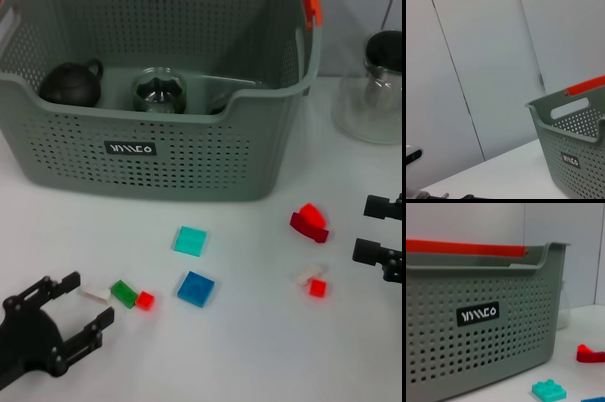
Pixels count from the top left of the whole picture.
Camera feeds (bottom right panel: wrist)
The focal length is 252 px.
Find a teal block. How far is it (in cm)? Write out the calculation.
Pixel: (548, 390)
Edges: (535, 394), (562, 387)
Size in the image = √((562 − 535)² + (394 − 387)²) = 28 px
True size ≈ 3.5 cm
Depth = focal length × true size / size in the image = 252 × 3.5 / 28 = 31.5 cm
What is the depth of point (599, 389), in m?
0.344
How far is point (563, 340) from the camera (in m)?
0.537
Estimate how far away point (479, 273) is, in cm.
28.5
